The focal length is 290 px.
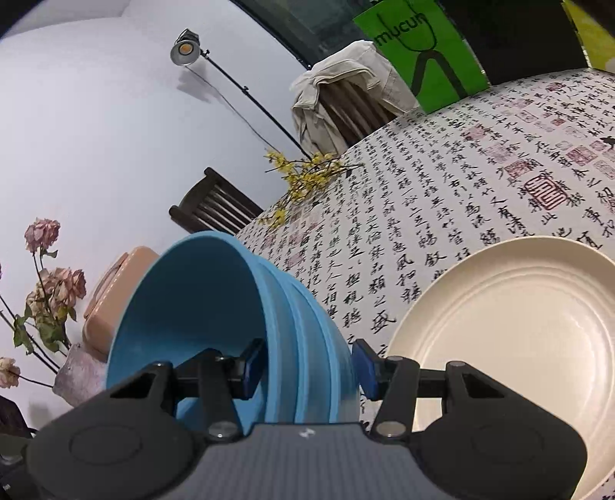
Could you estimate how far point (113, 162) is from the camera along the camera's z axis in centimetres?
92.0

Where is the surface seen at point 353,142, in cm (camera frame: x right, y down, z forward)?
(22.2, -67.6, 130.2)

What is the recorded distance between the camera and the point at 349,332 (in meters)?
0.323

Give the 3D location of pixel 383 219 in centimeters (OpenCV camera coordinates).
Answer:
(11.4, -8.9, 41.9)

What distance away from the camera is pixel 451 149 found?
0.402 m

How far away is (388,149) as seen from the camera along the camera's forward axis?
0.568m

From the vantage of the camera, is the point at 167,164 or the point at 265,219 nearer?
the point at 265,219

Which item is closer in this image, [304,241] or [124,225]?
[304,241]

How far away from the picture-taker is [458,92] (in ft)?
1.560

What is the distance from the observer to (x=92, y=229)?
770mm

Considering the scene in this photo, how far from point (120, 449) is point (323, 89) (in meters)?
1.447

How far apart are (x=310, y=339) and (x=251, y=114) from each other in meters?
2.016

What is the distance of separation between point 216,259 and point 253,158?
1.849m

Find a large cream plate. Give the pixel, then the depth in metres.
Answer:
(518, 346), 0.169 metres

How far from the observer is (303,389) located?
88mm

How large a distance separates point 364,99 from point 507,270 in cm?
126.8

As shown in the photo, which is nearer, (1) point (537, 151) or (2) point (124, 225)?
(1) point (537, 151)

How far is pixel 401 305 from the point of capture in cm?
29.4
